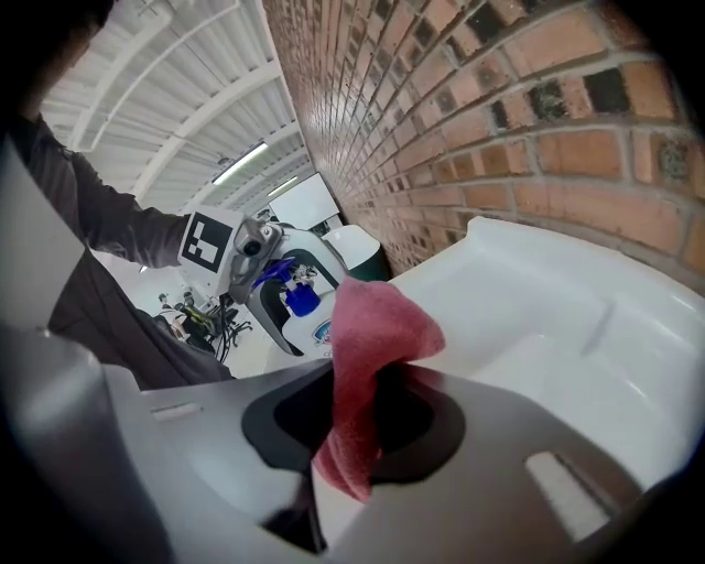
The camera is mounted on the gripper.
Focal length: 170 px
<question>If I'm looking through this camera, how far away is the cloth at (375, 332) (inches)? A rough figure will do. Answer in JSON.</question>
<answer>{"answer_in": 3}</answer>
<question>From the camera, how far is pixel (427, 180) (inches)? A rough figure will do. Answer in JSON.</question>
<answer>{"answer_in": 15}</answer>
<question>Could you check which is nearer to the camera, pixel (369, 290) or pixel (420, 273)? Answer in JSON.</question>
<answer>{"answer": "pixel (369, 290)"}</answer>
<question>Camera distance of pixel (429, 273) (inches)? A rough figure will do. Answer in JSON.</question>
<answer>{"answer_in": 11}</answer>
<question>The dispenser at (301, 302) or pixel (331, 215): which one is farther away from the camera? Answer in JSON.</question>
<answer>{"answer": "pixel (331, 215)"}</answer>
